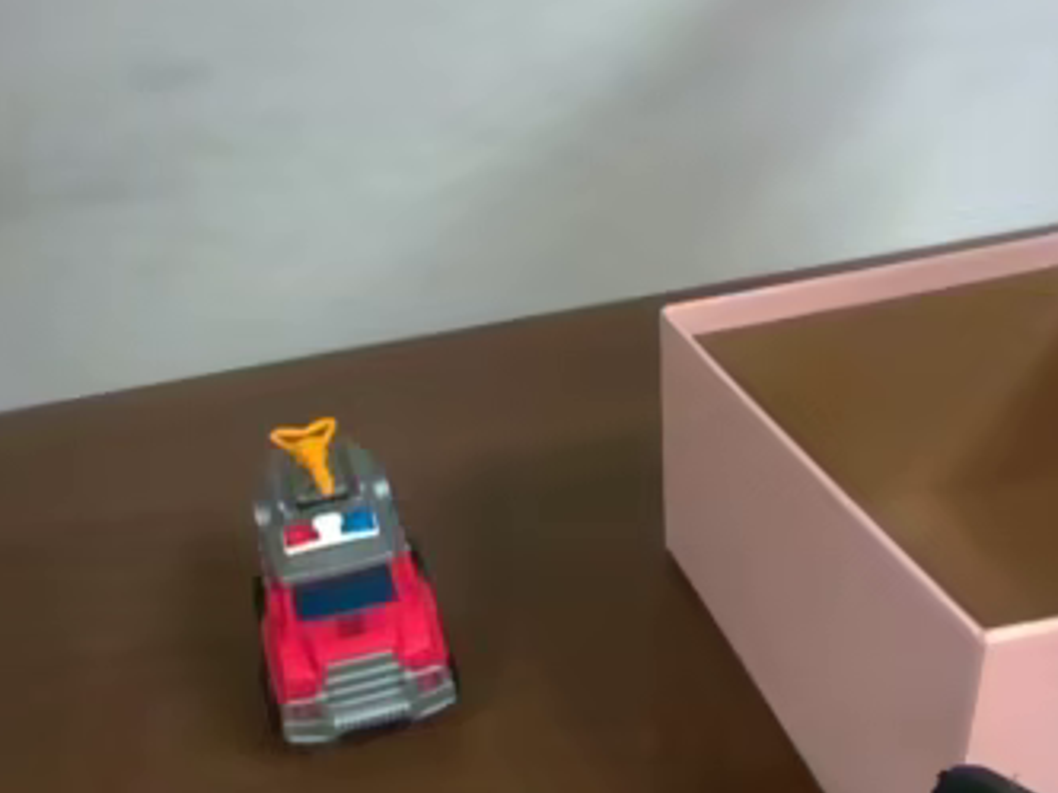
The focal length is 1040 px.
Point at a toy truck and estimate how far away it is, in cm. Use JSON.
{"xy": [355, 670], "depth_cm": 32.7}
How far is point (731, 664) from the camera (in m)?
0.358
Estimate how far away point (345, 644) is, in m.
0.331
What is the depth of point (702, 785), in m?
0.314
